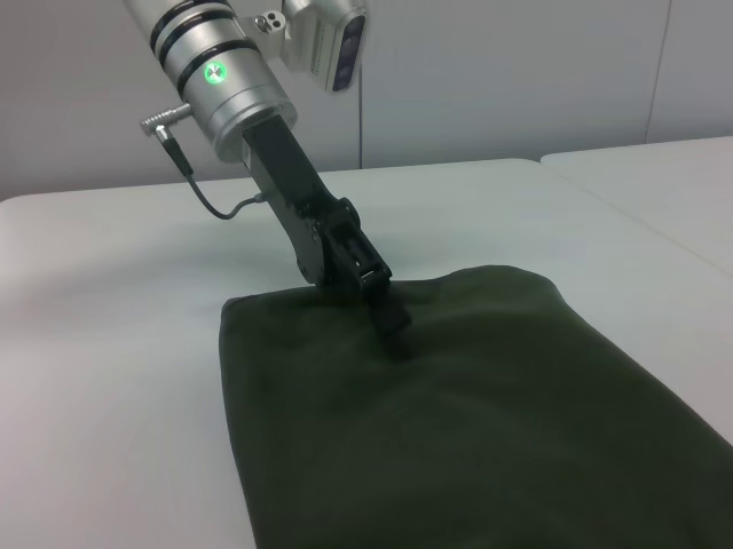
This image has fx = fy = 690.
Estimate depth: the point at (x=310, y=138). Tell me briefly.
It's 32.8 inches away.

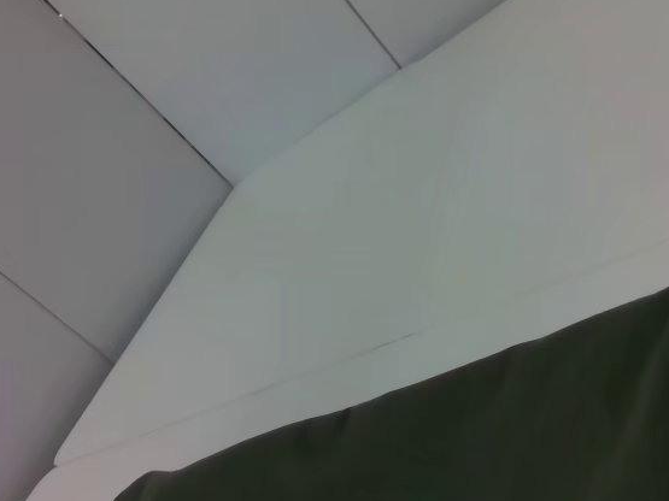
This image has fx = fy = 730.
Estimate depth: the point at (x=3, y=216). Tell me briefly.
It's 40.1 inches away.

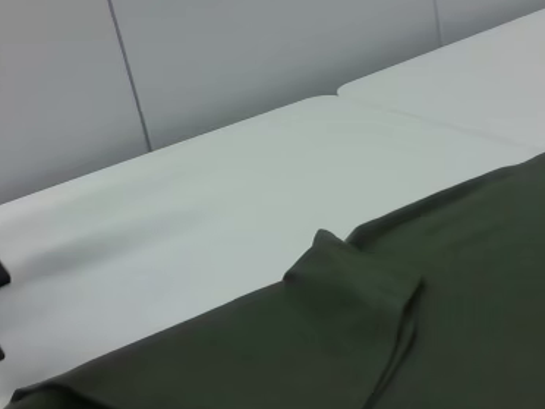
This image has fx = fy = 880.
Estimate depth: the point at (x=347, y=230). Tell me briefly.
It's 25.7 inches away.

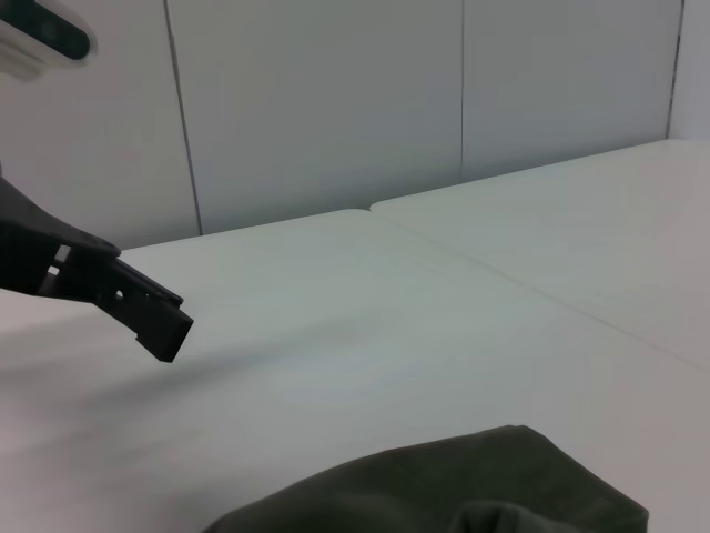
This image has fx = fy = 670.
Estimate depth: the point at (x=226, y=205). Tell me briefly.
It's 33.9 inches away.

